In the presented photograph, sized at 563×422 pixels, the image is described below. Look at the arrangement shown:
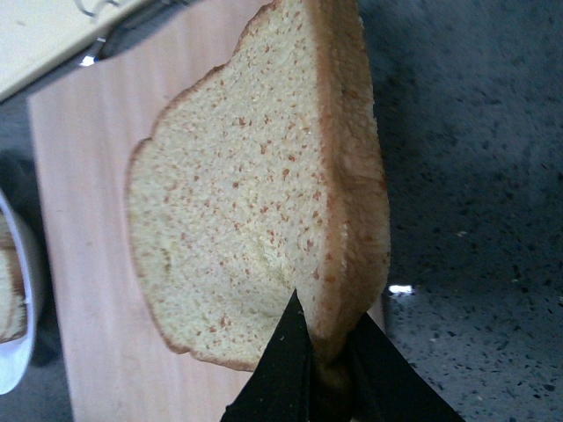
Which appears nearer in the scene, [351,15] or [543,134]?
[351,15]

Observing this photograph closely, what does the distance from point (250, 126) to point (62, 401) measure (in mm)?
298

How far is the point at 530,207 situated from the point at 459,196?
23 mm

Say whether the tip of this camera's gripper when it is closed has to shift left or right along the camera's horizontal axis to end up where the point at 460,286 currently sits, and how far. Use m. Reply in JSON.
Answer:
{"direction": "right", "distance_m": 0.061}

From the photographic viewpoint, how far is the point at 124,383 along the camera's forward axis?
225 mm

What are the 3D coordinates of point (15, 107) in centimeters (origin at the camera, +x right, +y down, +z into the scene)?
(-21.4, -8.7, 27.9)

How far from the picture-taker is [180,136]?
153mm

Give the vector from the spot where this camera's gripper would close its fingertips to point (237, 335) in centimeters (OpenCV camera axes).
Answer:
(-2.5, 2.4, 3.5)

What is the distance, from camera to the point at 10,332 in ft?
0.872

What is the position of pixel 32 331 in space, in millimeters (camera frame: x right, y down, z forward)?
(-182, 85, 253)

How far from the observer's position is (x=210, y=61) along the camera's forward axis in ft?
0.506

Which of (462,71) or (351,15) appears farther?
(462,71)

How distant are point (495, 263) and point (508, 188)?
0.028 m

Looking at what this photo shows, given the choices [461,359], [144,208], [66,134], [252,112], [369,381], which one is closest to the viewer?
[369,381]

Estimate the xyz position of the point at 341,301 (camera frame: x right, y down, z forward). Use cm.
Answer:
(1.2, 1.7, 7.0)

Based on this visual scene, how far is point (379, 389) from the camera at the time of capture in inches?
2.46

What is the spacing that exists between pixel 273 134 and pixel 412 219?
0.072m

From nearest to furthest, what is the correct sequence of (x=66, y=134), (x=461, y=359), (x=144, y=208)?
(x=461, y=359) < (x=144, y=208) < (x=66, y=134)

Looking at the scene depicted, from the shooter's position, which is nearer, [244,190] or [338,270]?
[338,270]

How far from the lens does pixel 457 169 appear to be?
0.428 ft

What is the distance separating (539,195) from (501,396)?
77mm

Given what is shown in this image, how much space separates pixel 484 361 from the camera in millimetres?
133

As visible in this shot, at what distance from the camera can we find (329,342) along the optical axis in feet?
0.237

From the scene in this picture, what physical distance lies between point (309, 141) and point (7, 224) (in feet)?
0.925

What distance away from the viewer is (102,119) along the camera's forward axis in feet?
0.662

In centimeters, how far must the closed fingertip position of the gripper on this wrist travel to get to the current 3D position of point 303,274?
2.4

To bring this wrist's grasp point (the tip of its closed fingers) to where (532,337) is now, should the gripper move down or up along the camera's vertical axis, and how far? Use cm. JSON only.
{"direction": "down", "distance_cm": 2.1}
